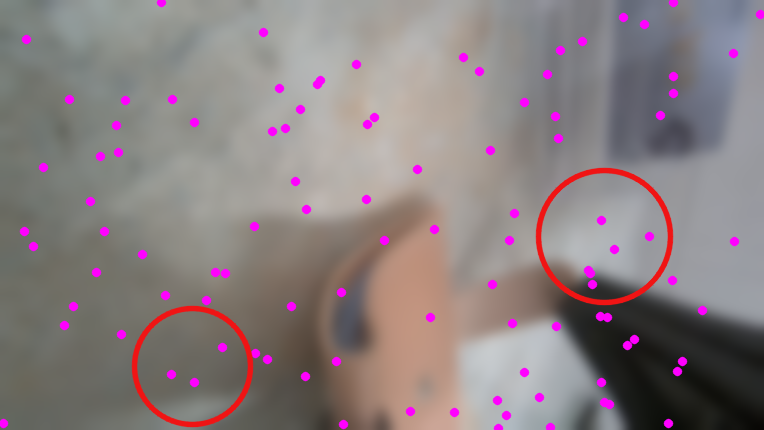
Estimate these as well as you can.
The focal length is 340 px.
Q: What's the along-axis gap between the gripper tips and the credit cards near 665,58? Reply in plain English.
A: About 135 mm, forward only.
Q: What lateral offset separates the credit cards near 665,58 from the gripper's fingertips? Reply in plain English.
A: I'd say 168 mm to the right.
